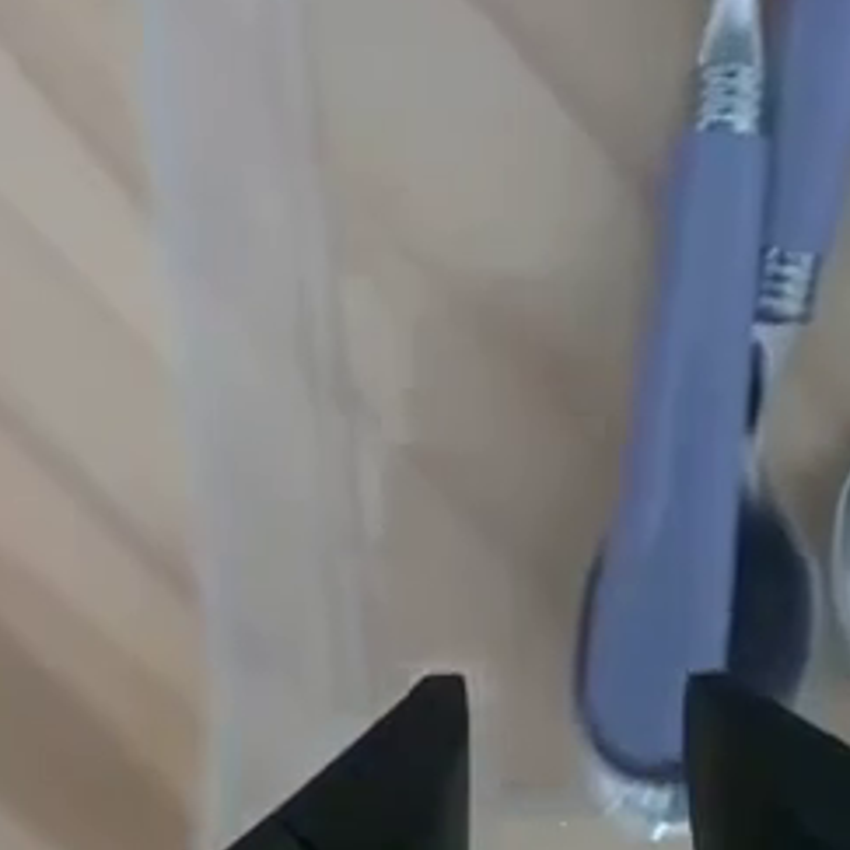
Is the breadth of the lilac handle at 659,603 smaller than 30 mm? Format: JSON
Answer:
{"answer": true}
What size is the lilac handle at 659,603 along its longest edge in millimeters? Format: JSON
Answer:
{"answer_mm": 94}
